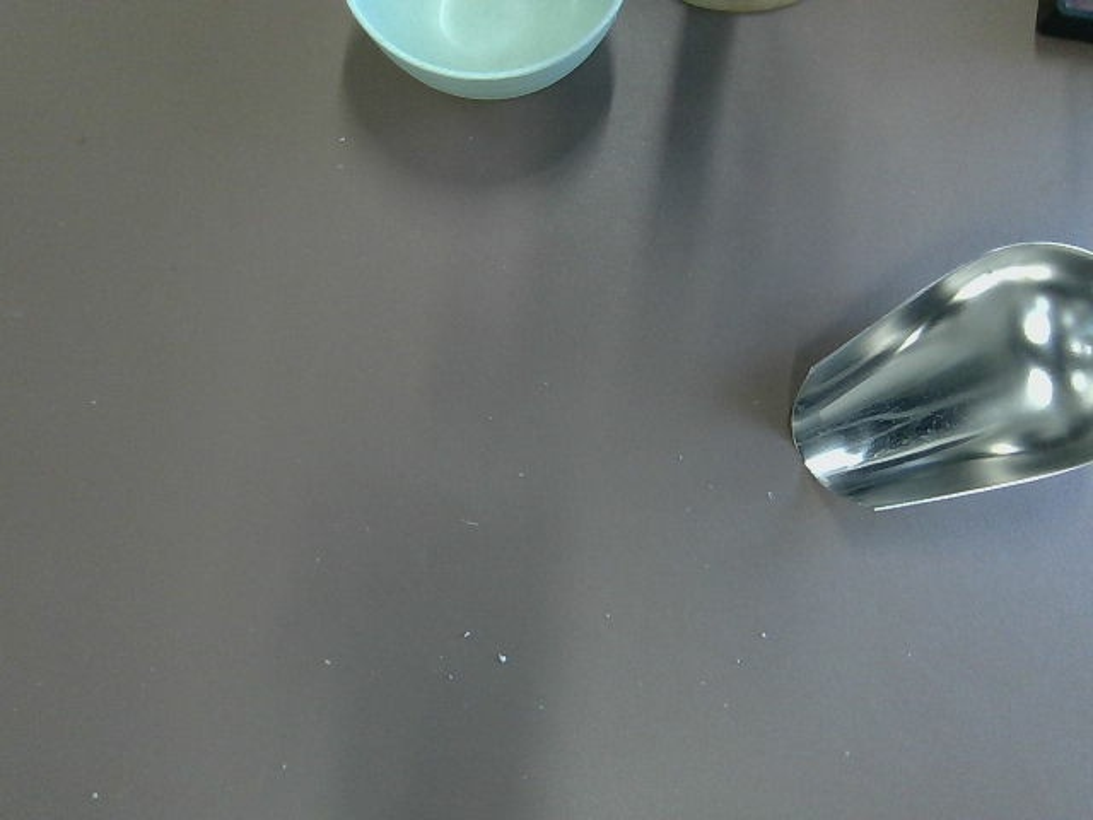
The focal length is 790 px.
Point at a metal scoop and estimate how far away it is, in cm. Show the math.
Pixel: (958, 397)
Edges: (930, 286), (972, 492)
Span in pixels = √((972 − 930)² + (492 − 286)²) = 210 px
True span ≈ 9.5 cm
Distance = focal length × true span ÷ span in pixels = 790 × 9.5 ÷ 210 = 35.7 cm
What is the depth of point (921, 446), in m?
0.354
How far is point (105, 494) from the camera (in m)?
0.370
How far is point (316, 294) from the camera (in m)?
0.382
